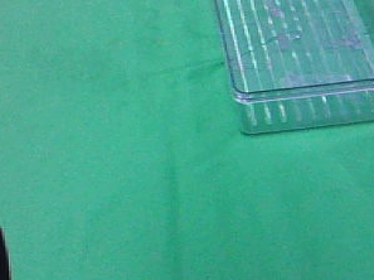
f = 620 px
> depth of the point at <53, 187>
About 16.8 inches.
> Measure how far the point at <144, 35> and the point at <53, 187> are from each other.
About 6.1 inches.
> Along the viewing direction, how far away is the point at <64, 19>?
About 20.8 inches.
